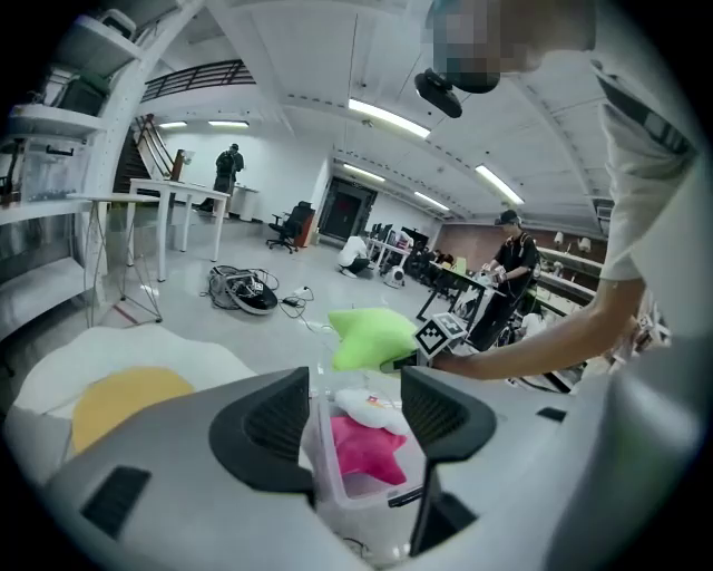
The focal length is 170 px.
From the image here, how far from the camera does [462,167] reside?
2763mm

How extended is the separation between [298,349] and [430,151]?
153.90 inches

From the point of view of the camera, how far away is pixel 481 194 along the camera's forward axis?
3498mm

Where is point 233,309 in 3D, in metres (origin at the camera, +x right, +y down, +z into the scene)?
(-0.891, 0.177, 1.056)

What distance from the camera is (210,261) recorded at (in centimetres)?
158.5

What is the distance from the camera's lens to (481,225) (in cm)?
466.5

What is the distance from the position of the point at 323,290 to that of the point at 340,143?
424.8cm

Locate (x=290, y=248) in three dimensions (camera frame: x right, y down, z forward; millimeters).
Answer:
(-1380, -776, 3339)

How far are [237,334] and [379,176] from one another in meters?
5.190

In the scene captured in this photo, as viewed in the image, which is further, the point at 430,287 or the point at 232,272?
the point at 430,287

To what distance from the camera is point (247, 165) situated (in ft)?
11.067

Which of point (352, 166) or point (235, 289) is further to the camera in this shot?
point (352, 166)

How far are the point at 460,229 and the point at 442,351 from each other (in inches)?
268.84

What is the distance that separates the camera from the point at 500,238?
12.770ft

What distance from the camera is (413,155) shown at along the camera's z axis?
10.566 ft

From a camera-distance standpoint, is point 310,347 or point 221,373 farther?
point 310,347

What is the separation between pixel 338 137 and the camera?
3.449 meters
